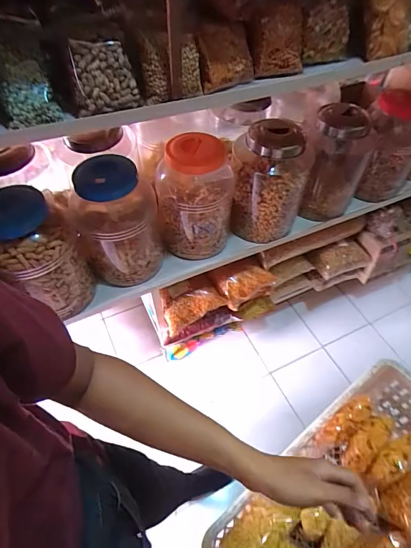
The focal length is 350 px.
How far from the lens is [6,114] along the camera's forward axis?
615 mm

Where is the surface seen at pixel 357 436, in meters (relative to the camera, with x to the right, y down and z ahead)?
(0.374, 0.399, 0.867)

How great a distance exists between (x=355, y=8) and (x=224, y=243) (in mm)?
702

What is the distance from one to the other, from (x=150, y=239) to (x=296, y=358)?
943mm

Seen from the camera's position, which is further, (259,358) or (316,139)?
(259,358)

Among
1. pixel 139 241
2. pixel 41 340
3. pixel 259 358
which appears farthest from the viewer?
pixel 259 358

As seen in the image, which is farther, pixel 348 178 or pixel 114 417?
pixel 348 178

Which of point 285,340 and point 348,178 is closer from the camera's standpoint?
point 348,178

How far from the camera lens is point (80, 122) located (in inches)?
25.20

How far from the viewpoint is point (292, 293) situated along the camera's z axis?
1.691 meters

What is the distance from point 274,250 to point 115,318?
83.4 cm

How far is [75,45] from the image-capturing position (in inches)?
23.37

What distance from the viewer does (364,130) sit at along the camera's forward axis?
3.626ft

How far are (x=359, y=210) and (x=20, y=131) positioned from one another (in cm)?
120.3

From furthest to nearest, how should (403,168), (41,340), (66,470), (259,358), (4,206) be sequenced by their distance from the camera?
1. (259,358)
2. (403,168)
3. (4,206)
4. (66,470)
5. (41,340)

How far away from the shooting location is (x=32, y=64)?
1.979 feet

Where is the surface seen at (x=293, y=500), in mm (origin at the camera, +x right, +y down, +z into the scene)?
(100, 258, 401)

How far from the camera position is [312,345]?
1703 millimetres

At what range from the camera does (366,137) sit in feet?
3.687

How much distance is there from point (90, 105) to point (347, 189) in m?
1.040

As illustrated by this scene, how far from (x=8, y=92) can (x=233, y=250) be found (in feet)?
2.644

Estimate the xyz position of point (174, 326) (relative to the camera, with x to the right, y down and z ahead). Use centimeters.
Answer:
(-11.3, 19.3, 130.3)

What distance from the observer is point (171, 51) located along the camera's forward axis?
64.8 centimetres
